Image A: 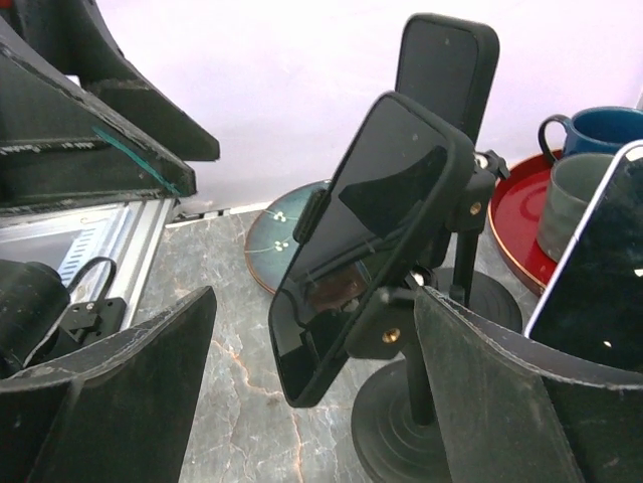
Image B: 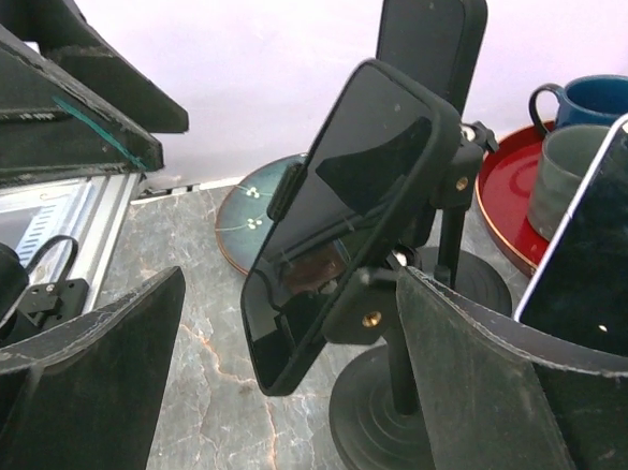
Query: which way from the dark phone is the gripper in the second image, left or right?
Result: Left.
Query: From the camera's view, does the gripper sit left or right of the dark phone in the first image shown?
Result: Left.
